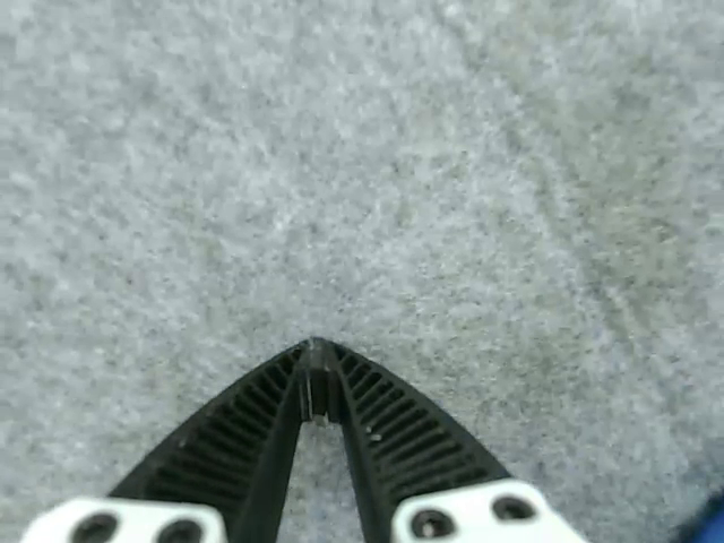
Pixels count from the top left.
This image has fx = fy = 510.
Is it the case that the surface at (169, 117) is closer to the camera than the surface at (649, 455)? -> Yes
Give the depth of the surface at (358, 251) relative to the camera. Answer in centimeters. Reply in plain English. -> It's roughly 11.4 centimeters from the lens.
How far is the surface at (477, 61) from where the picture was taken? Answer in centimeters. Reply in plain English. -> 10.4 centimeters or so.
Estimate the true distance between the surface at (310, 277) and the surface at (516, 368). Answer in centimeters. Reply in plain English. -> That's roughly 5.3 centimeters.
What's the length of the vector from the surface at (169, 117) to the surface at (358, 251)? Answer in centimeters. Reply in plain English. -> roughly 4.8 centimeters
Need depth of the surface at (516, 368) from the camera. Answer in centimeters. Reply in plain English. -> About 12.3 centimeters from the camera.
